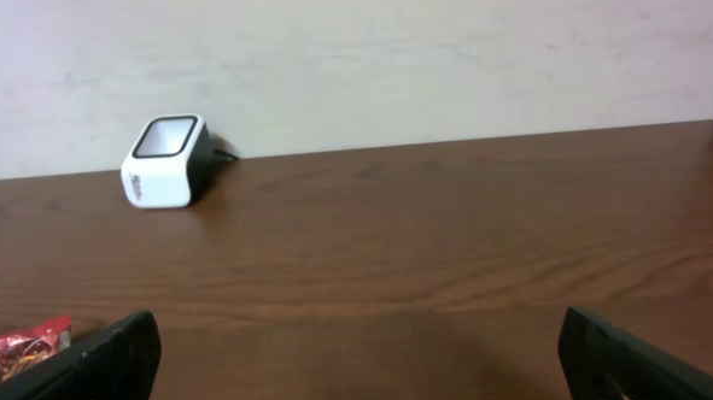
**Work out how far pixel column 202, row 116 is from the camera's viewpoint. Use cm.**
56.6 cm.

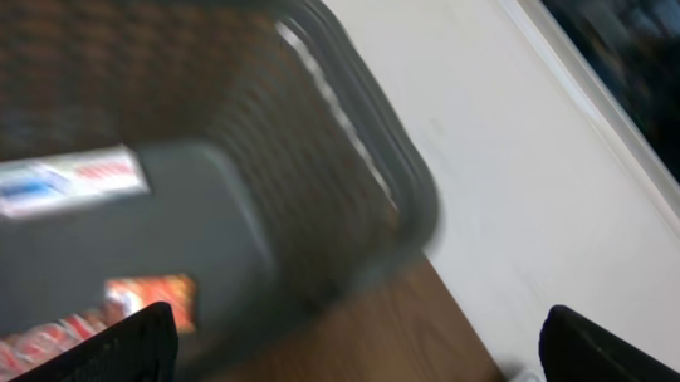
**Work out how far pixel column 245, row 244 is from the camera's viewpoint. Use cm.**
51.7 cm.

